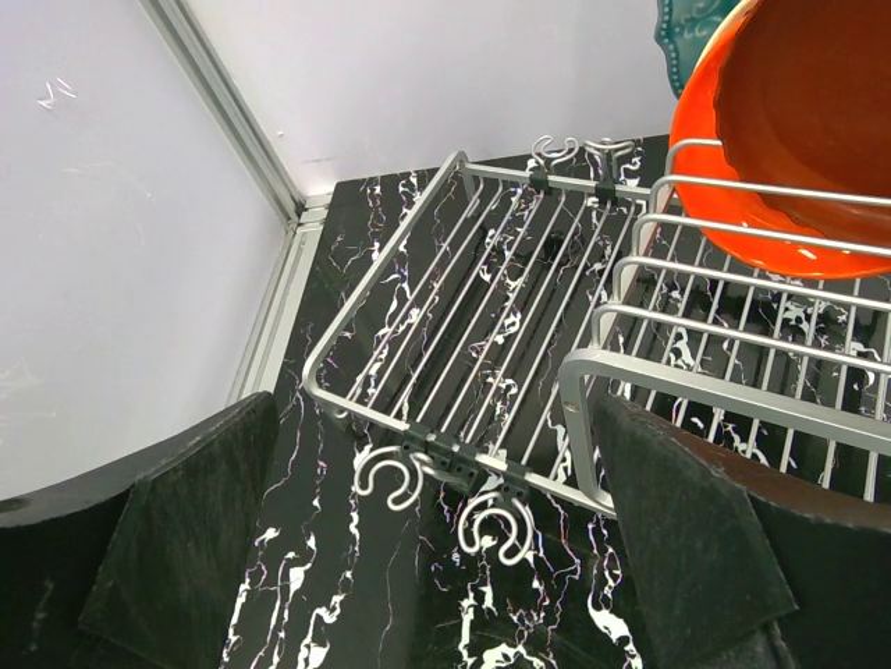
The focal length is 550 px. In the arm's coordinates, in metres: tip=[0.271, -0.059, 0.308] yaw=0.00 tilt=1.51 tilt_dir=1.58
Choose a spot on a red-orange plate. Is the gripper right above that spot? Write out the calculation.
Red-orange plate: pixel (710, 202)
Going straight down, the gripper lands at: (543, 615)
Gap right in the image ~ 0.127 m
Gap up in the image ~ 0.163 m
Image right, in the arm's axes = (cos(yaw), sin(yaw)) = (cos(0.00), sin(0.00)) = (1.000, 0.000)
Image up, in the arm's axes = (-sin(yaw), cos(yaw)) = (0.000, 1.000)
Move = gap right * image right + gap up * image up = 0.127 * (1.000, 0.000) + 0.163 * (0.000, 1.000) = (0.127, 0.163) m
Target = tip + move = (0.271, -0.059) + (0.127, 0.163) = (0.398, 0.104) m
Distance to move = sqrt(0.127**2 + 0.163**2) = 0.207 m
Lined up (within 0.02 m)? 0.207 >= 0.02, so no
